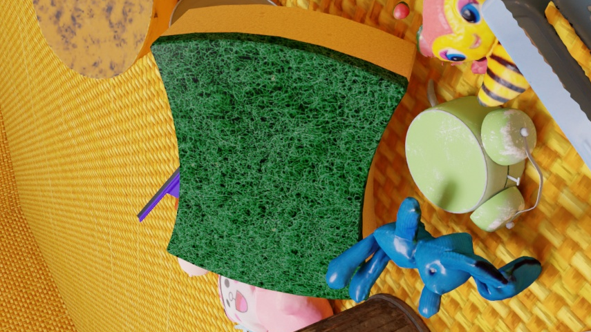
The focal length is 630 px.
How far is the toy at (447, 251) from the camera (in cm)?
47.3
